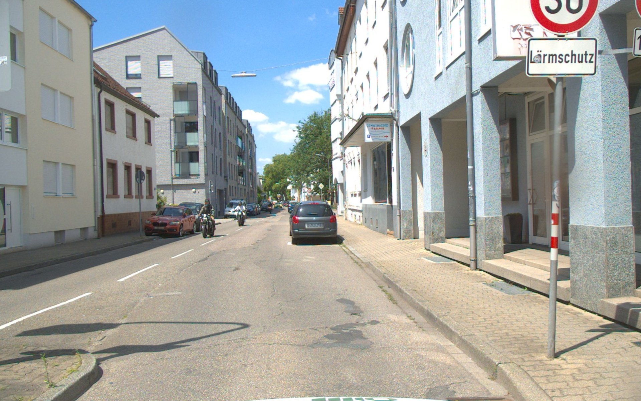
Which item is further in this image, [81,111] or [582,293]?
[81,111]

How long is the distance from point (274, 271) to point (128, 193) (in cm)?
2029

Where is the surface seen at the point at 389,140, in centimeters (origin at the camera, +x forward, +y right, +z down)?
(1895, 222, -189)

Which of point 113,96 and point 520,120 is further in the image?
point 113,96

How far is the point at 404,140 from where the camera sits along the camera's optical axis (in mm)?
18096

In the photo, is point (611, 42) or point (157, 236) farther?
point (157, 236)

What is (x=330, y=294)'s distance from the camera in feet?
30.2

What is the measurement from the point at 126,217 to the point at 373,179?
535 inches

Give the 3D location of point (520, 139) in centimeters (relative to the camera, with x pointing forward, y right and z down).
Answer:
(1264, 456, -128)

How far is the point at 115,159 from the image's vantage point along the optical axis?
27.5 metres

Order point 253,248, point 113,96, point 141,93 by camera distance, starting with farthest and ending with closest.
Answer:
point 141,93 > point 113,96 > point 253,248

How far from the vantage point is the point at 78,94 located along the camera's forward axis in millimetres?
23388

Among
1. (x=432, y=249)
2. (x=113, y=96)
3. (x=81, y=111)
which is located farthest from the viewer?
(x=113, y=96)

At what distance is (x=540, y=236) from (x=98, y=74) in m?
25.5

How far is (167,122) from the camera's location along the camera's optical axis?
51714mm

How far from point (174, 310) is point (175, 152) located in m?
46.1

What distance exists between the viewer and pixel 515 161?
1274cm

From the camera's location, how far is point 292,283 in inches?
412

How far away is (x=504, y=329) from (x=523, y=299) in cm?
177

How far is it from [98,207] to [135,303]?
18544 mm

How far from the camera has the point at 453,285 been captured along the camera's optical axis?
9.05 meters

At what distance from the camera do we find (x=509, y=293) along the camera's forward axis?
827 centimetres

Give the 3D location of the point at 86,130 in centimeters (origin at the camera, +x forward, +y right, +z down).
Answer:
(2422, -1074, -286)
